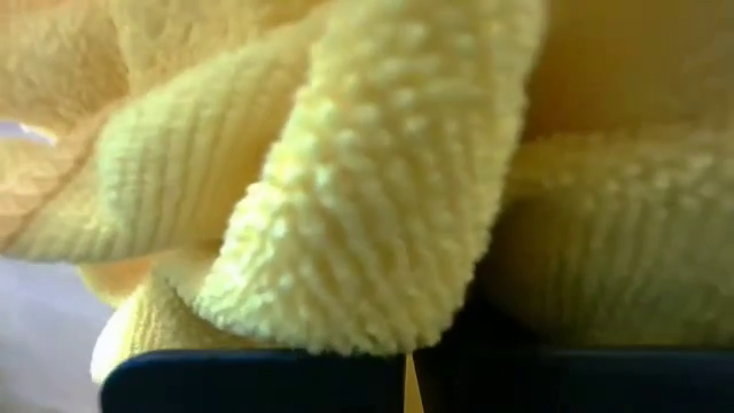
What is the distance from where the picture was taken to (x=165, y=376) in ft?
0.115

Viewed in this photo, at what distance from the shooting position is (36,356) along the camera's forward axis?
6.69 inches

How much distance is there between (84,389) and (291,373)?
0.634 ft

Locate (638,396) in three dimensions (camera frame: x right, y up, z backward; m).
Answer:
(0.026, -0.018, -0.036)

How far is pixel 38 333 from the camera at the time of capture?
169mm

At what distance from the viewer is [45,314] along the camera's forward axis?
167 mm

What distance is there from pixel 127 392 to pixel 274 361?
15 mm

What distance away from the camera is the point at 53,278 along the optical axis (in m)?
0.164

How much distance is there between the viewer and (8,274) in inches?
6.60

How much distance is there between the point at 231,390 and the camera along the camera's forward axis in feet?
0.117

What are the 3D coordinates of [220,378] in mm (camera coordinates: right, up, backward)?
(-14, -16, -35)

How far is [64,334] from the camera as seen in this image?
167 mm

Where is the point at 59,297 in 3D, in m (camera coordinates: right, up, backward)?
(-0.140, -0.040, -0.165)

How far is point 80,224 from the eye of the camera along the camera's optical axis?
0.073 m
